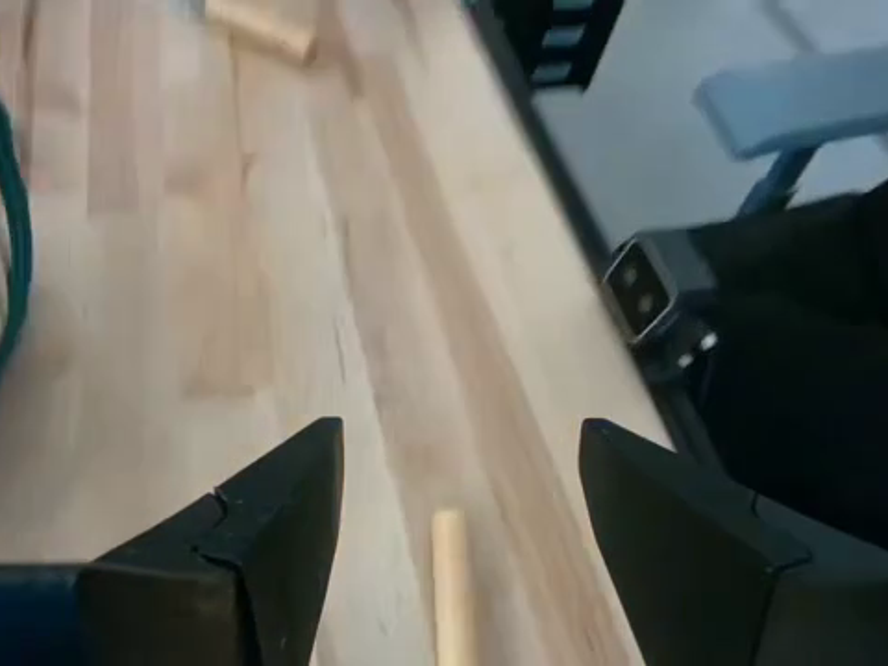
fingertip distance (the wooden handle seen at column 450, row 583): 6 inches.
